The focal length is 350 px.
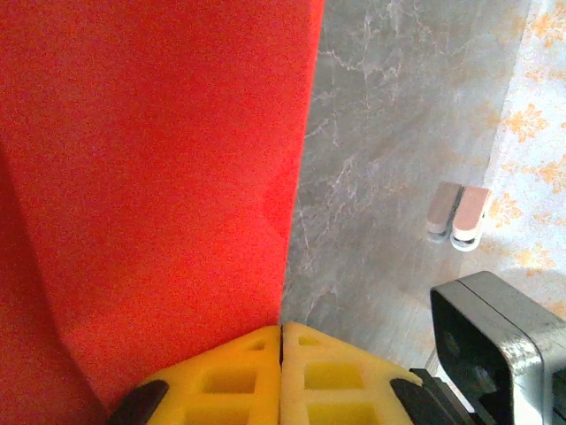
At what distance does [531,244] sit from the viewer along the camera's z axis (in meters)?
0.547

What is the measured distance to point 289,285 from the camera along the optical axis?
10.3cm

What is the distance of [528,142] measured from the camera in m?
0.539

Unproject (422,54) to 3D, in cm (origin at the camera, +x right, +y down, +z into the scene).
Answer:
(6.3, -7.0, 15.1)

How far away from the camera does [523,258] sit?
1.824ft

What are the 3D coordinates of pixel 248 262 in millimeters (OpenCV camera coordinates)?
(-7, 11, 76)

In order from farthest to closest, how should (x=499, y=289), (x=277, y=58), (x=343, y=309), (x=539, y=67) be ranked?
(x=539, y=67)
(x=343, y=309)
(x=499, y=289)
(x=277, y=58)

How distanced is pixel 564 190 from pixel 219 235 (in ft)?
2.076

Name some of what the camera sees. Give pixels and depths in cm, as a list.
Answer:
- paper plane (159,176): 5.5 cm

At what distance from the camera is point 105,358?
55 mm

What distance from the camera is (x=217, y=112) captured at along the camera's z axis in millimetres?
61

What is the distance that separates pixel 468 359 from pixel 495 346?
0.080ft

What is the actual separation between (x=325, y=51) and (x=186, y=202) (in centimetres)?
5.6

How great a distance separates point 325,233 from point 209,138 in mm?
64

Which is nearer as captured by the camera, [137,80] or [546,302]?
[137,80]

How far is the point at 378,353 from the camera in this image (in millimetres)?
223

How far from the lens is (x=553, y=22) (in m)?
0.509

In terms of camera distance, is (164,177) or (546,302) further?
(546,302)
